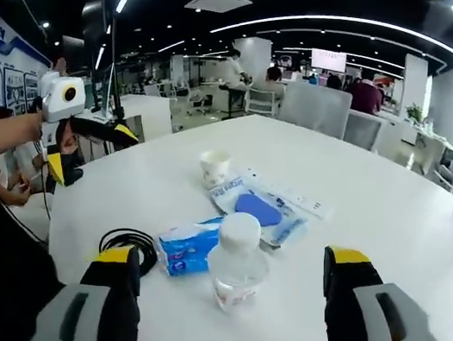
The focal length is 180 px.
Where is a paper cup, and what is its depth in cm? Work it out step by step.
Position in the image: (214, 162)
Endpoints: (214, 150), (219, 185)
Size in the image = √((219 − 214)² + (185 − 150)²) = 35 px
Physical size ≈ 9.1 cm
Distance from the camera = focal length × physical size / size in the image = 180 × 9.1 / 35 = 46.8 cm
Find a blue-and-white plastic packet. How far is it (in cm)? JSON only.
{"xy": [183, 247], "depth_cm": 27.8}
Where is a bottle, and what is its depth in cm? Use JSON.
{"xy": [238, 263], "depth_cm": 14.0}
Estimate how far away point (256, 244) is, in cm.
13.0
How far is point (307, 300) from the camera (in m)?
0.213
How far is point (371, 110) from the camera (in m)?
1.818
